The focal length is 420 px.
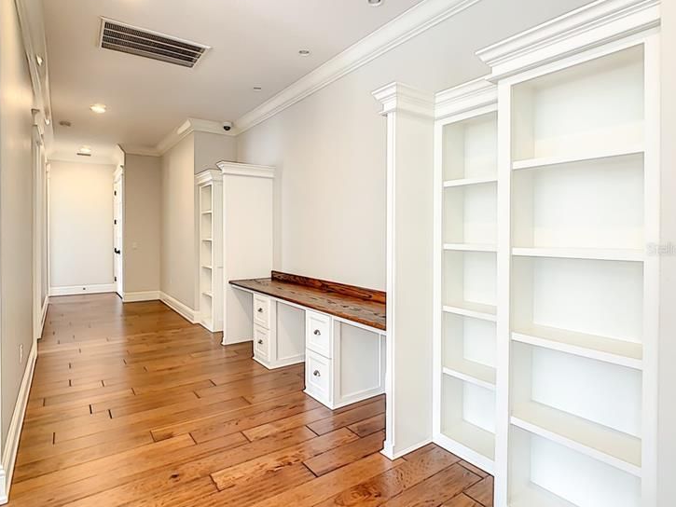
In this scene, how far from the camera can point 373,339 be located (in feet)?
10.7

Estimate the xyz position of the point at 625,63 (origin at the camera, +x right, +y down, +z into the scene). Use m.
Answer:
(1.11, -0.73, 1.60)

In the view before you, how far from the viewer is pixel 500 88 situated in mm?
1795

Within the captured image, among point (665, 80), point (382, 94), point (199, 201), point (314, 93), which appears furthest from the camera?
point (199, 201)

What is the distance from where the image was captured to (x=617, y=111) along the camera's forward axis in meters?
1.66

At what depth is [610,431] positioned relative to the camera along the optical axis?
5.52 feet

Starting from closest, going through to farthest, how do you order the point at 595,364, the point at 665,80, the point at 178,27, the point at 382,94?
the point at 665,80 → the point at 595,364 → the point at 382,94 → the point at 178,27

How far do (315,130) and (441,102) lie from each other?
193cm

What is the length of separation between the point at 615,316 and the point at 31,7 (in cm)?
365

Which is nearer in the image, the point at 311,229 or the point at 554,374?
the point at 554,374

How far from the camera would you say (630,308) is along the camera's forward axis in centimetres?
164

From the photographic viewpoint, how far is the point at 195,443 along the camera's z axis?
8.04 ft

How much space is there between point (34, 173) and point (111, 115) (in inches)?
59.7

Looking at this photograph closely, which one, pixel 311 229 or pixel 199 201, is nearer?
pixel 311 229

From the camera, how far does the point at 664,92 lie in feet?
4.21

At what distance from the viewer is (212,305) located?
206 inches

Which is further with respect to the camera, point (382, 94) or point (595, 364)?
point (382, 94)

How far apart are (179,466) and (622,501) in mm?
2025

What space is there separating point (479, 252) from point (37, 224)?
475cm

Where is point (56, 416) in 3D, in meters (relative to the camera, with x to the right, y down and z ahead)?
(-1.86, 1.08, 2.82)

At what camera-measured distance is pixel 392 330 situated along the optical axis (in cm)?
226

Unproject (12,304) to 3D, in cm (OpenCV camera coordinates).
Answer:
(-187, 29, 245)

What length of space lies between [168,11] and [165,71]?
1.16 meters
